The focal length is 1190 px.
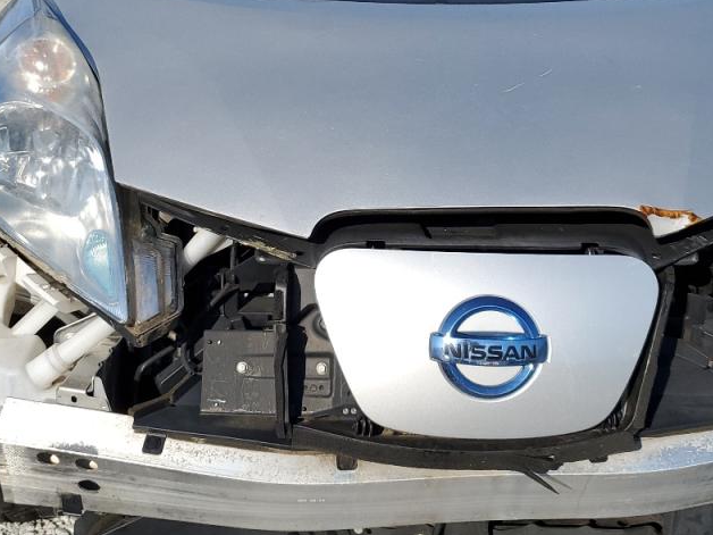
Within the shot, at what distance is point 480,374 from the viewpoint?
1.91m

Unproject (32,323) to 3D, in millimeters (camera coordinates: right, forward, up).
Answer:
(-602, 2280, -100)

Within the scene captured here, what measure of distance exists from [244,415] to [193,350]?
0.62 feet

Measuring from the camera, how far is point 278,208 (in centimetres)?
199

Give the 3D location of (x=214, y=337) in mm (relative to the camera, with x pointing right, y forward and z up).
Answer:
(-246, 2112, -120)

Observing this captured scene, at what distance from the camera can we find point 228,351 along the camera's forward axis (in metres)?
2.10

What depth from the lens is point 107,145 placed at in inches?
83.5

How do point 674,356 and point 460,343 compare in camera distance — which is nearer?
point 460,343

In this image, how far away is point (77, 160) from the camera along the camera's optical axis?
83.9 inches

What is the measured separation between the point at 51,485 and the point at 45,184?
52cm

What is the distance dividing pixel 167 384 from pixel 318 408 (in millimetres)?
295

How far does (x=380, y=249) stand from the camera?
6.42 feet

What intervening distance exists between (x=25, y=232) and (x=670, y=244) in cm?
112

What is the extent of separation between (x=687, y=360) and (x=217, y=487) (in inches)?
35.5

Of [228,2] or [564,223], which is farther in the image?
[228,2]

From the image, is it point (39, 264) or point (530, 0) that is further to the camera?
point (530, 0)

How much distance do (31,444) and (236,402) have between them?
337mm

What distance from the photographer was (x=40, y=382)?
2163mm

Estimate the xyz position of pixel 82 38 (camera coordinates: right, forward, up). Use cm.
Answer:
(-53, 232, 45)

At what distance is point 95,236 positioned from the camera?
2.10 metres

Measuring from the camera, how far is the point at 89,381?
216 centimetres
